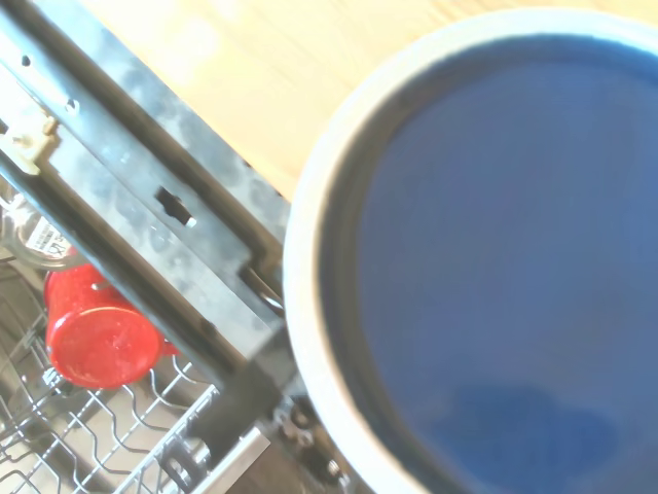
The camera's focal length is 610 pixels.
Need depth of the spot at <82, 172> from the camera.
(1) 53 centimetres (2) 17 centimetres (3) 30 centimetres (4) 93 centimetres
3
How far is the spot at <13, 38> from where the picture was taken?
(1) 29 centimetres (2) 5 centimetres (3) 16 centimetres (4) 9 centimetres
1
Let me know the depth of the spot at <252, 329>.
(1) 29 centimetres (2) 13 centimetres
1
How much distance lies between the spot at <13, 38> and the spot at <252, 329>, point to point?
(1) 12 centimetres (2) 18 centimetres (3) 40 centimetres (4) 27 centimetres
2
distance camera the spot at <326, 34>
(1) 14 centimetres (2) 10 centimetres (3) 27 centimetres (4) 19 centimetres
4
